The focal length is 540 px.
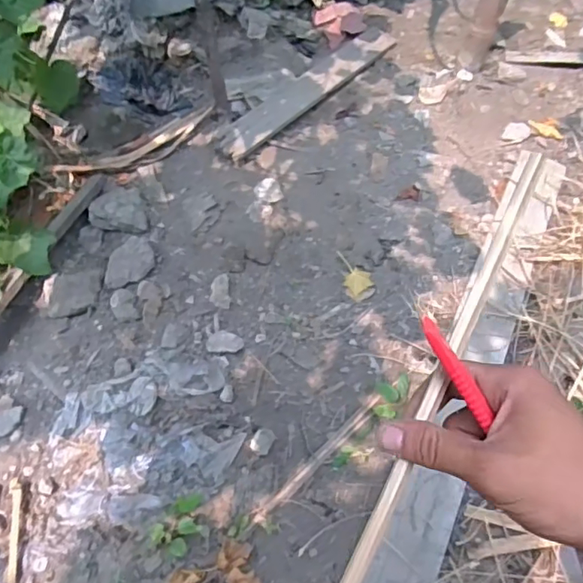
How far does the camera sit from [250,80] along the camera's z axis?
1.288m

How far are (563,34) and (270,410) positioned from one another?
1.221 metres

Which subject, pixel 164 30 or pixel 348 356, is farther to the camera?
pixel 164 30

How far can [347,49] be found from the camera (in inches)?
53.86

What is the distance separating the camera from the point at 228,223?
1164mm

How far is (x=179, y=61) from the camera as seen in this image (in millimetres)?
1350

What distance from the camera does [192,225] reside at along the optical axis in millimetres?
1160

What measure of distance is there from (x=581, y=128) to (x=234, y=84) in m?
0.820

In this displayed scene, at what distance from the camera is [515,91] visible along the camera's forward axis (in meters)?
1.319

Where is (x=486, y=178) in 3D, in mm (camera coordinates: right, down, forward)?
(440, -255, 1215)

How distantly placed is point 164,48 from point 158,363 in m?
0.812

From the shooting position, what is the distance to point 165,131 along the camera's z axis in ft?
4.080

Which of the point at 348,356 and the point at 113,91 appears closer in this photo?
the point at 348,356

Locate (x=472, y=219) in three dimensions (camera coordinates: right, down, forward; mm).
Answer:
(392, -155, 1163)

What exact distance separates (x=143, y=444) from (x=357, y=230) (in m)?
0.605

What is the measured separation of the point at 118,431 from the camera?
0.944 m

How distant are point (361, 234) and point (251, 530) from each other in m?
0.626

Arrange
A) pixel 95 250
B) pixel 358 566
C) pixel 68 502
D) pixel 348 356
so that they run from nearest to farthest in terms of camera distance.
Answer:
pixel 358 566, pixel 68 502, pixel 348 356, pixel 95 250

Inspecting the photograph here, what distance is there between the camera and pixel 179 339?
1.033 m

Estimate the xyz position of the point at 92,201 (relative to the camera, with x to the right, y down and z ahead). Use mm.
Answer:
(-411, -185, 1112)

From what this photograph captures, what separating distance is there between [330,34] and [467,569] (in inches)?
49.00

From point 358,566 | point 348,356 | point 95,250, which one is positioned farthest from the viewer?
point 95,250

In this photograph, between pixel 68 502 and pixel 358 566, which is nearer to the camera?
pixel 358 566
